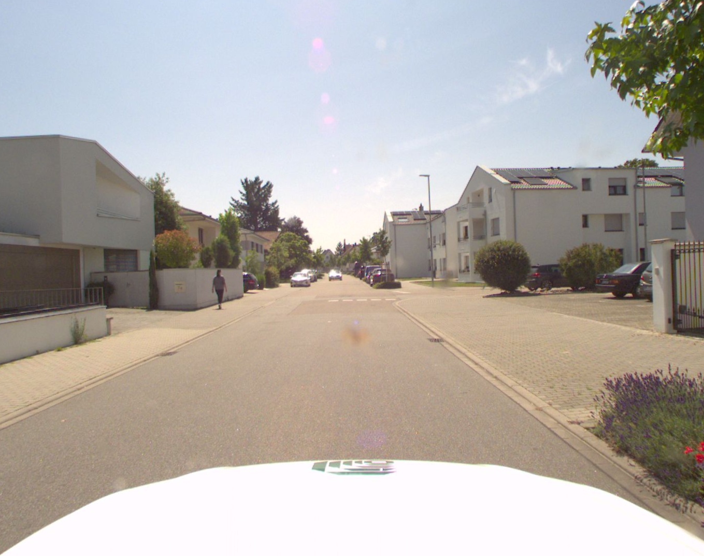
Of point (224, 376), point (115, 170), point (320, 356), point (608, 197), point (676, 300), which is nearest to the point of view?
point (224, 376)

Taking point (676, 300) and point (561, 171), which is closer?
point (676, 300)

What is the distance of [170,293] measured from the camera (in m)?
21.7

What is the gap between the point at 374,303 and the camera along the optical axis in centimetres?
2202

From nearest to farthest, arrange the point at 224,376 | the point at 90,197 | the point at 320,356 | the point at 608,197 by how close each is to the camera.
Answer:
1. the point at 224,376
2. the point at 320,356
3. the point at 90,197
4. the point at 608,197

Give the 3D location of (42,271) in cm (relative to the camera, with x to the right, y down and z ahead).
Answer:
(-1166, -26, 1875)

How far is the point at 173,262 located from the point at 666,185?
127ft

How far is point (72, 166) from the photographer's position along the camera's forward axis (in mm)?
19605

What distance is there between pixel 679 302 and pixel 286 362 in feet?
26.3

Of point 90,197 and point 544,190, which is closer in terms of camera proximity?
point 90,197

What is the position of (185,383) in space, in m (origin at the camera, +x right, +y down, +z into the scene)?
(-2.34, 1.46, 7.04)

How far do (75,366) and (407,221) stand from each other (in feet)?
203

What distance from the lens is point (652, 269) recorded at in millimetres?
10227

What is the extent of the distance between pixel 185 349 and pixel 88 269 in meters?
14.9

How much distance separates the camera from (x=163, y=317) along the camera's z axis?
1832cm

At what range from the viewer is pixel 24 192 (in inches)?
725

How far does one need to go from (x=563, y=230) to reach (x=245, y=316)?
100ft

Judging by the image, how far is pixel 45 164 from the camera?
1854 centimetres

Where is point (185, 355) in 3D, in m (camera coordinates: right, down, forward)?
(-3.27, 1.50, 9.85)

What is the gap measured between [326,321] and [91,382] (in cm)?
823

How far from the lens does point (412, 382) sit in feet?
22.3

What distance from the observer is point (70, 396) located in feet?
22.2
